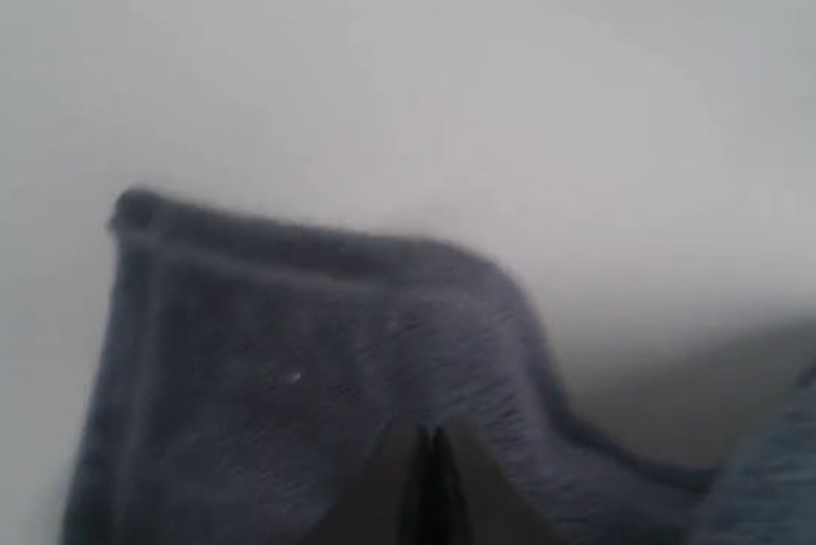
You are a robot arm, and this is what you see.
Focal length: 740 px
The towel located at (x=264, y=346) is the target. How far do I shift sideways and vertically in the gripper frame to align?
You'd move 6 cm to the left and 3 cm down.

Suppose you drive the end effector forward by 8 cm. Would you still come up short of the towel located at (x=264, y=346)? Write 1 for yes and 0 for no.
1

